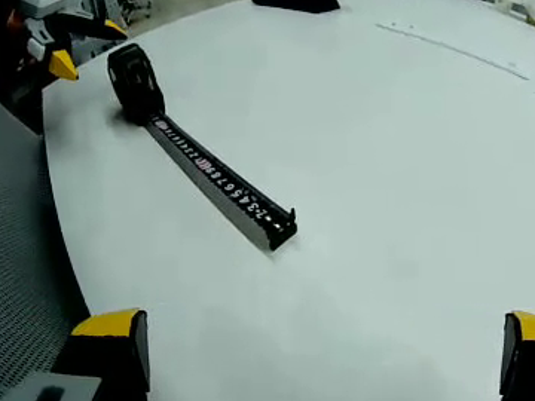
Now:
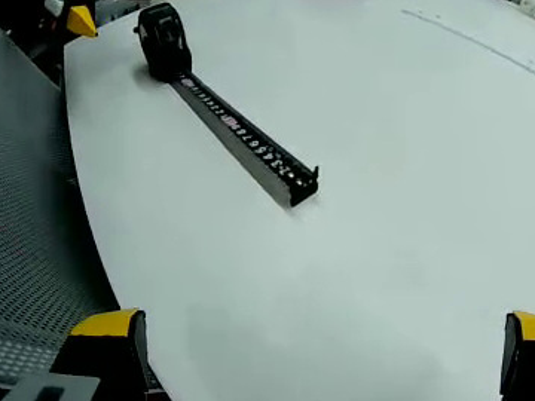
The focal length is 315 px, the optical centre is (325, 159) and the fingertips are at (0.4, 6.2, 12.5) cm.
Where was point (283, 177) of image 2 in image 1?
[260, 221]
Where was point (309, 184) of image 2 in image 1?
[287, 226]
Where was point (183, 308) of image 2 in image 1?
[174, 342]
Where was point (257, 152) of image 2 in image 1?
[233, 196]
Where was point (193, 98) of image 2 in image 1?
[167, 141]
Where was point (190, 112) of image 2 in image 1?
[165, 155]
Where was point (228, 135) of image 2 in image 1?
[203, 180]
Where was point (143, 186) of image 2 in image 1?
[123, 235]
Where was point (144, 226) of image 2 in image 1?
[127, 276]
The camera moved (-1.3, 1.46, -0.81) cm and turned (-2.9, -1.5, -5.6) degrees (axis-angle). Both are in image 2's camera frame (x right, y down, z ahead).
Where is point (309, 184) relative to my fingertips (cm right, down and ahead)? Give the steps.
Same point in image 1: (287, 226)
Lens distortion: small
Without the rotation = (287, 226) rotated by (2.9, 1.5, 5.6) degrees = (290, 206)
Shift in y = 206 - 184 = 22 px
Pixels from centre = 206 - 159 = 47 px
Depth = (focal length * move down - pixels from centre * move ahead) / shift = (315 * 1.46 - 47 * (-0.81)) / 22 = (459.9 - (-38.07)) / 22 = 497.97 / 22 = 22.6 cm
Right of the camera = (x - centre x) * depth / focal length = (309 - 325) * 22.6 / 315 = -1.1 cm
Down from the camera = (y - centre y) * depth / focal length = (184 - 159) * 22.6 / 315 = 1.8 cm
From the fingertips = (right, down, depth) - fingertips = (-1.1, 1.8, 22.6) - (0.4, 6.2, 12.5) = (-1.5, -4.4, 10.1) cm
Would the fingertips close on that exact spot? no
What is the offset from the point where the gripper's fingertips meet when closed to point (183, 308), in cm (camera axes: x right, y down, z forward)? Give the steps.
Same point in image 1: (174, 342)
Lens distortion: too large to triangulate
Depth ~ 16.0 cm
Right of the camera ~ -8.5 cm
Down from the camera ~ 8.9 cm
From the fingertips = (right, down, depth) - fingertips = (-8.5, 8.9, 16.0) - (0.4, 6.2, 12.5) = (-8.9, 2.7, 3.5) cm
Would the fingertips close on that exact spot? no
